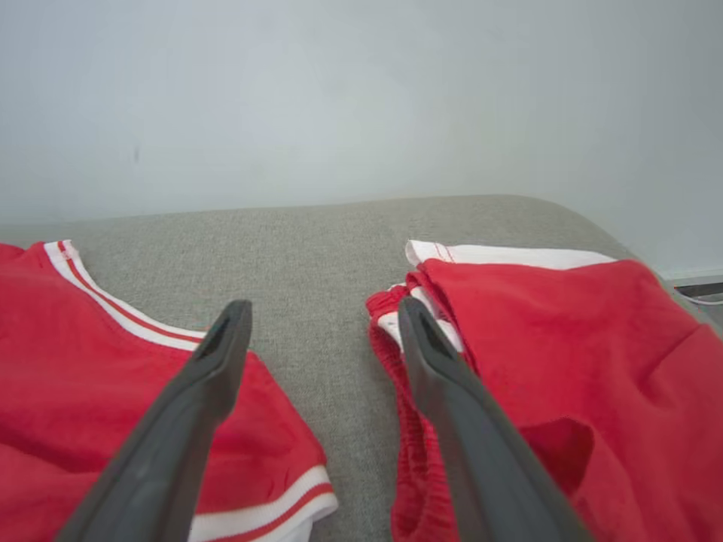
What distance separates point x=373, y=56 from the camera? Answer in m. I'd say 0.383 m.
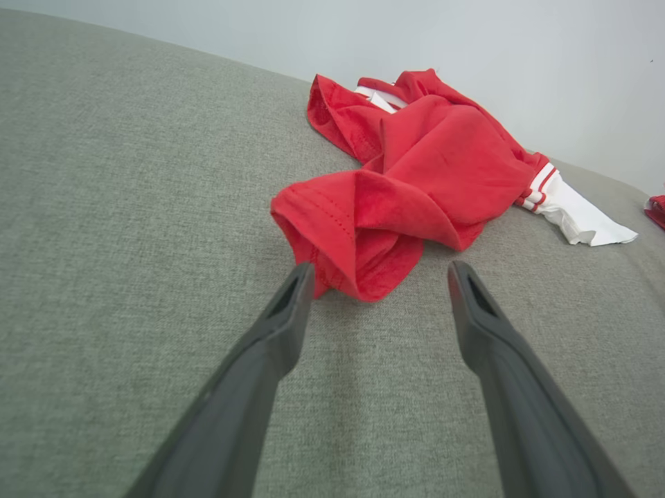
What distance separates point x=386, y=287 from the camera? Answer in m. I'd say 0.176 m.
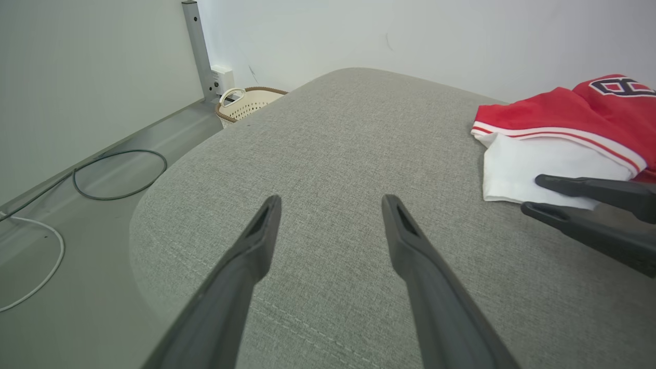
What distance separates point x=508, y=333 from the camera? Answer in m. I'd say 0.157 m.
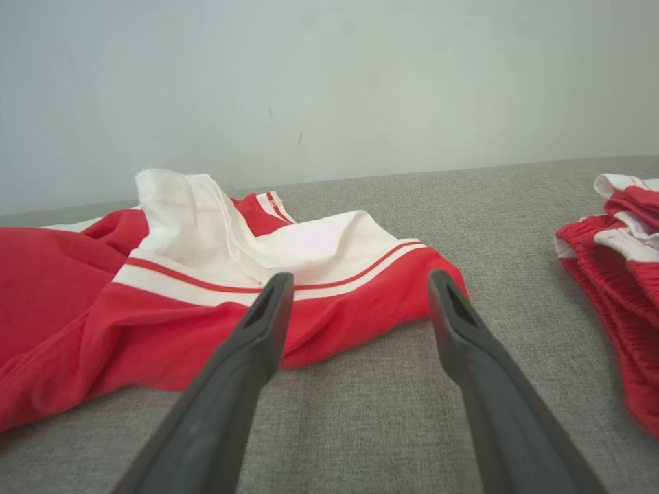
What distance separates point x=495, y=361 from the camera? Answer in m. I'd say 0.067 m.
